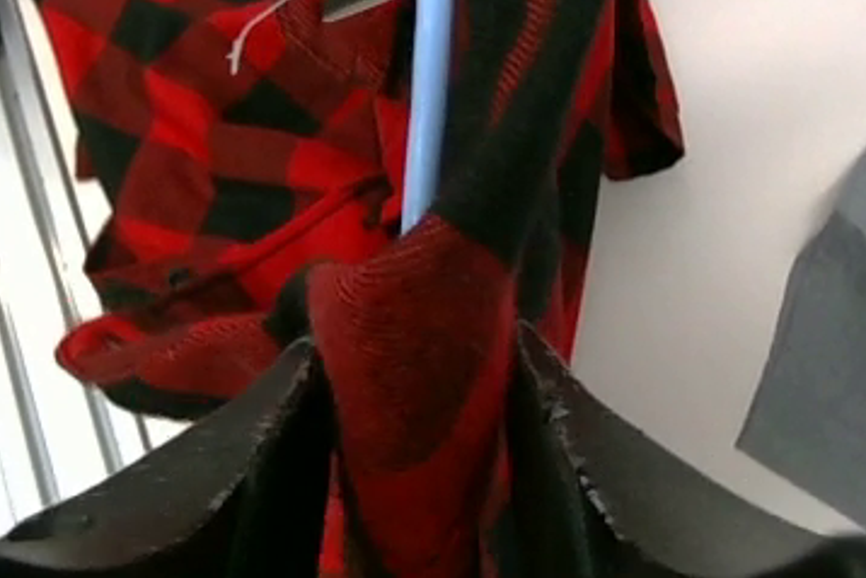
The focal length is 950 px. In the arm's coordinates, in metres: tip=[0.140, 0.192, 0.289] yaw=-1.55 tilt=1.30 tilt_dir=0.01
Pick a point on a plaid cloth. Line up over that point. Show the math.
Plaid cloth: pixel (250, 175)
Where the gripper would land: (416, 342)
Error right in the image ~ -0.073 m
Error up in the image ~ 0.151 m
Image right, in the arm's axes = (cos(yaw), sin(yaw)) = (cos(-1.55), sin(-1.55)) = (0.021, -1.000)
Image up, in the arm's axes = (-sin(yaw), cos(yaw)) = (1.000, 0.021)
Move = error right * image right + error up * image up = -0.073 * (0.021, -1.000) + 0.151 * (1.000, 0.021) = (0.149, 0.076) m
New position = tip + move = (0.140, 0.192) + (0.149, 0.076) = (0.289, 0.268) m
Length of the move = sqrt(0.149**2 + 0.076**2) = 0.167 m
Lined up to begin with (within 0.02 m)? 0.167 >= 0.02, so no
